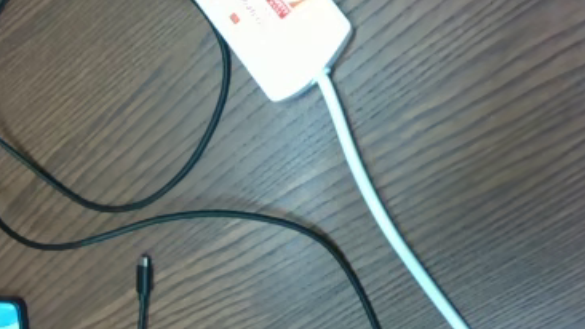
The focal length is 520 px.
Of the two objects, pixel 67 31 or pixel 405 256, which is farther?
pixel 67 31

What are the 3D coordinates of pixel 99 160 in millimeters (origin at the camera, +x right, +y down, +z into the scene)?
(-143, -3, 371)

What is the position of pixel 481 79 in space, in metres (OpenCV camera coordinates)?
(0.111, -0.050, 0.323)

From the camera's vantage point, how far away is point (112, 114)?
0.366 m

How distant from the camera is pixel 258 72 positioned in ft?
1.054

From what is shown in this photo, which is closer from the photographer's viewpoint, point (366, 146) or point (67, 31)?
point (366, 146)

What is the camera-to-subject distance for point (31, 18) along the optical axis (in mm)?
372

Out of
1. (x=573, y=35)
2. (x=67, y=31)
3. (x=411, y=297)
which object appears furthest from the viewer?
(x=67, y=31)

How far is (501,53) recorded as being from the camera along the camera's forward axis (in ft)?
1.052

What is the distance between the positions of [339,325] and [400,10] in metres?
0.205

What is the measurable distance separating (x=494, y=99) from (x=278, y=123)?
130mm

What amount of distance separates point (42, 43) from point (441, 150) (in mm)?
293

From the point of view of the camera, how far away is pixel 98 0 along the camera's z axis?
1.186ft

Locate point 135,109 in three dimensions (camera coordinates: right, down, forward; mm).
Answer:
(-113, -40, 363)

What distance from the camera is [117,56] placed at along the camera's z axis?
0.362 metres

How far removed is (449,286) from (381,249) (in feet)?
0.154

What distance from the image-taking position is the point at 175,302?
0.369 m

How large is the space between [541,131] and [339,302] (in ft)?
0.526

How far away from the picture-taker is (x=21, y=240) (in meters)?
0.388

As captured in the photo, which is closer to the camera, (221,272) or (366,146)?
(366,146)

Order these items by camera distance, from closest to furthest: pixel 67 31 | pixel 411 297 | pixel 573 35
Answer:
pixel 573 35 < pixel 411 297 < pixel 67 31

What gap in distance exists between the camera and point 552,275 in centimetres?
32.5

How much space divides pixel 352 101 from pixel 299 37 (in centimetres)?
5.4
